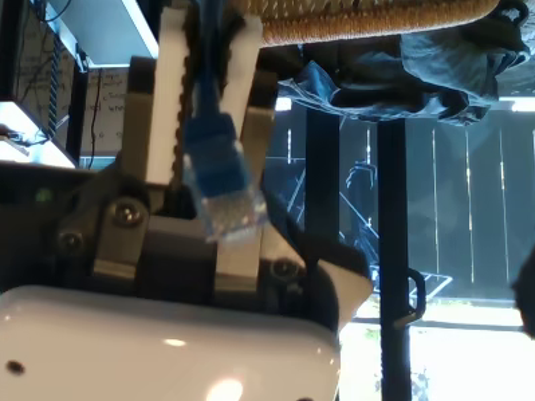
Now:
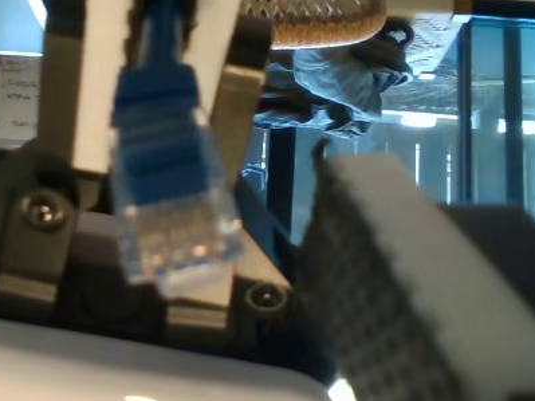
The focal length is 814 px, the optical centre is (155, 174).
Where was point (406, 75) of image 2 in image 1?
[523, 55]
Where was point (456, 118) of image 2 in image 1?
out of view
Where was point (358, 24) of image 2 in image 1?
[473, 2]
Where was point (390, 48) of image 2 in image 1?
[505, 28]
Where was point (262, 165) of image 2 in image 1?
[369, 162]
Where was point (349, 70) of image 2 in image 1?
[462, 53]
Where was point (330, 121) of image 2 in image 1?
[443, 109]
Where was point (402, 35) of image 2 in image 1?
[516, 13]
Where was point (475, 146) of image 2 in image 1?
out of view
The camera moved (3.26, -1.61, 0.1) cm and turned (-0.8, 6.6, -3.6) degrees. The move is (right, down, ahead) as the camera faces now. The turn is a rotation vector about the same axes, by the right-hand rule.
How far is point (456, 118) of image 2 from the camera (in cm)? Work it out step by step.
In image 1: out of view, so can't triangulate
Estimated depth ≈ 287.0 cm
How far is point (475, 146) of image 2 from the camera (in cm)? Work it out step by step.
In image 1: out of view, so can't triangulate
Estimated depth ≈ 276.8 cm
